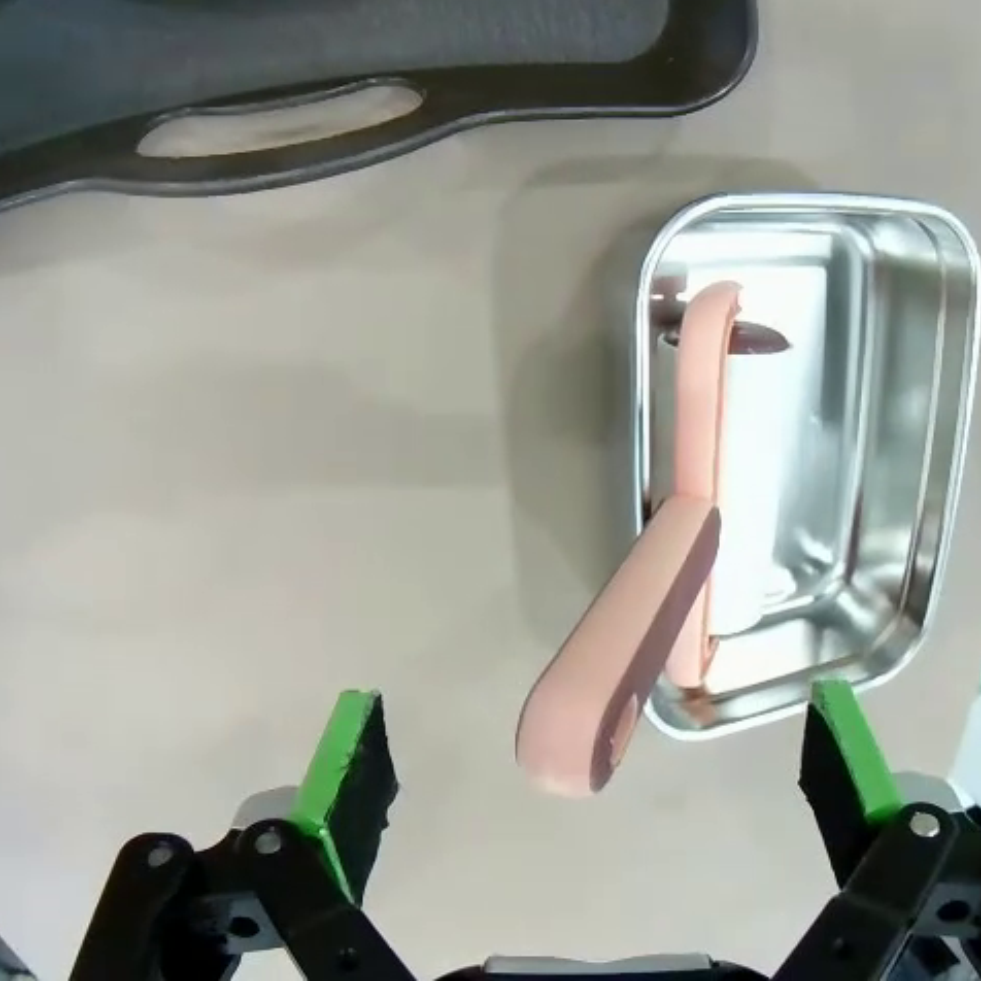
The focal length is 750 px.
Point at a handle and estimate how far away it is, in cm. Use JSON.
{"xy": [584, 703], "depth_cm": 13.9}
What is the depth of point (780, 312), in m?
0.267
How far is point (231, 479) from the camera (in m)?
0.232
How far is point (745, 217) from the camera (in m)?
0.240
